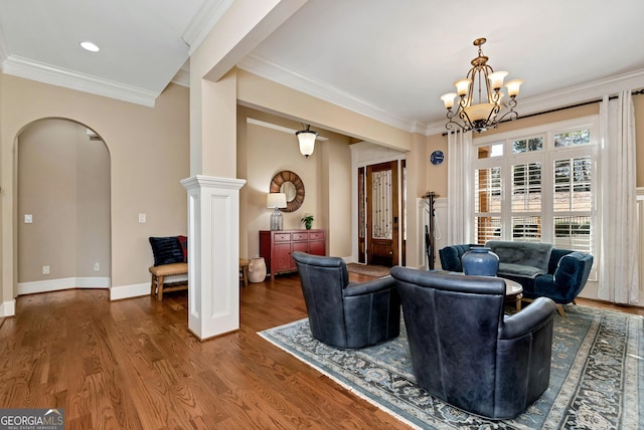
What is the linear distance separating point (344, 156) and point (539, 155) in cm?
388

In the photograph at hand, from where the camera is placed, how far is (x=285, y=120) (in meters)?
5.63

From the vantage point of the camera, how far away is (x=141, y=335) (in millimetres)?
2756

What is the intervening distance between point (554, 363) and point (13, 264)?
18.0 ft

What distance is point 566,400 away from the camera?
177 centimetres

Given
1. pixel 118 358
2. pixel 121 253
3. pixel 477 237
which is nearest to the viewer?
pixel 118 358

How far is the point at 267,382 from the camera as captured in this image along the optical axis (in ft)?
6.51

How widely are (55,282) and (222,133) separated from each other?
3.91 meters

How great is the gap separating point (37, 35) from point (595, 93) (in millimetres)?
6481

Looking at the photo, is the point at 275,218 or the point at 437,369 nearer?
the point at 437,369

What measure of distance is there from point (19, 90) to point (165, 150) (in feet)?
5.13

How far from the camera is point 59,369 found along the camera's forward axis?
7.02 ft

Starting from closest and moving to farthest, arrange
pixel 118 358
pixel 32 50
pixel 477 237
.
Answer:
pixel 118 358
pixel 32 50
pixel 477 237

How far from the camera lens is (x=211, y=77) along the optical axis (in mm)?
2711

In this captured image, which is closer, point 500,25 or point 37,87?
point 500,25

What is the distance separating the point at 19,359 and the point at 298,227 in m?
4.57

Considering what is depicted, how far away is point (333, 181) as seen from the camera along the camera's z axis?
6812mm

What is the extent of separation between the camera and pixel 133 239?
407 centimetres

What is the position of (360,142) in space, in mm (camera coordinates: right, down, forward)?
(930, -1751, 7004)

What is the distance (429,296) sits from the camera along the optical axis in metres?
1.61

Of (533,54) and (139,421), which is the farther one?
(533,54)

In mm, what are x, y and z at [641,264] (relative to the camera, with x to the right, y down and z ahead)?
(4003, 624, 3656)

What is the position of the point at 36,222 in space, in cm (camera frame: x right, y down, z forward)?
(-422, 11, 432)
